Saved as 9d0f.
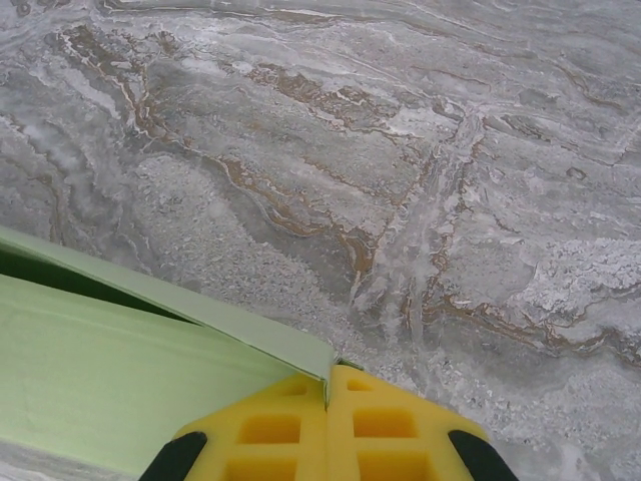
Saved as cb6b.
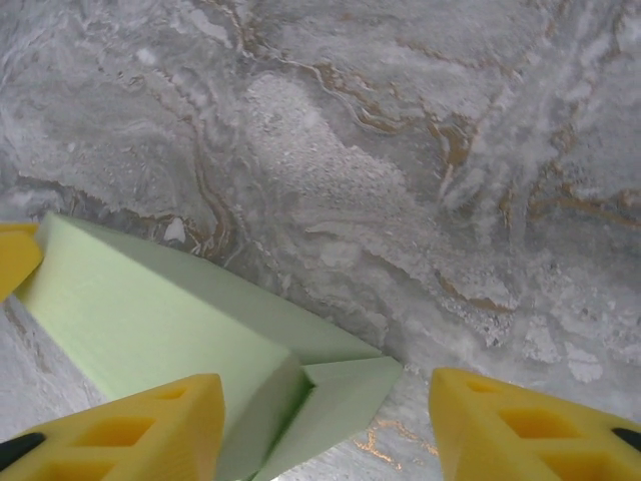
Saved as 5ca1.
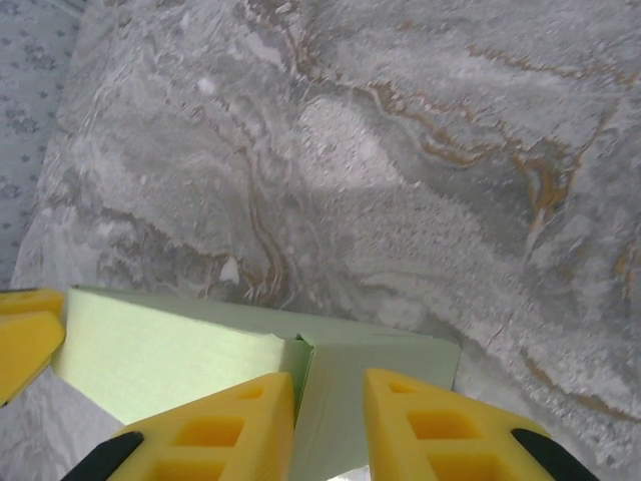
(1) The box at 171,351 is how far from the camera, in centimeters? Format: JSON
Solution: {"answer_cm": 12.0}
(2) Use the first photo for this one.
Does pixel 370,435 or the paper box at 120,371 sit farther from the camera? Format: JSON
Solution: {"answer": "paper box at 120,371"}
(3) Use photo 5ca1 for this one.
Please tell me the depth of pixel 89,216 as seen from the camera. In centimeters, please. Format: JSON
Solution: {"answer_cm": 45.5}
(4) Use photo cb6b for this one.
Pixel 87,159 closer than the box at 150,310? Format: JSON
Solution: {"answer": false}
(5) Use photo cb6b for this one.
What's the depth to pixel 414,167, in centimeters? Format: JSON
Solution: {"answer_cm": 21.6}
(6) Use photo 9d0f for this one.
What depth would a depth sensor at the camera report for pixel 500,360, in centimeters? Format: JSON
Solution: {"answer_cm": 21.5}
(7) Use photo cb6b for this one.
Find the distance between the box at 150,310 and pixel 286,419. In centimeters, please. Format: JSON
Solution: {"answer_cm": 6.3}
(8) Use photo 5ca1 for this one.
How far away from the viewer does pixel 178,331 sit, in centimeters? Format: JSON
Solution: {"answer_cm": 11.9}
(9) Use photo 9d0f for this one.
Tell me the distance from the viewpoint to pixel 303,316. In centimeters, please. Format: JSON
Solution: {"answer_cm": 22.0}
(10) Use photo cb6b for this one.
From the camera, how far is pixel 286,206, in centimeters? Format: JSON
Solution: {"answer_cm": 24.8}
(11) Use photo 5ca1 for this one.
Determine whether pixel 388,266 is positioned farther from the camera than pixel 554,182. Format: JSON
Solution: {"answer": true}
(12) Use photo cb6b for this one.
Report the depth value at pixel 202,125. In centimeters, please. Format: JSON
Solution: {"answer_cm": 29.9}
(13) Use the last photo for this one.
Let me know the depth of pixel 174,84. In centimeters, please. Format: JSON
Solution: {"answer_cm": 38.7}
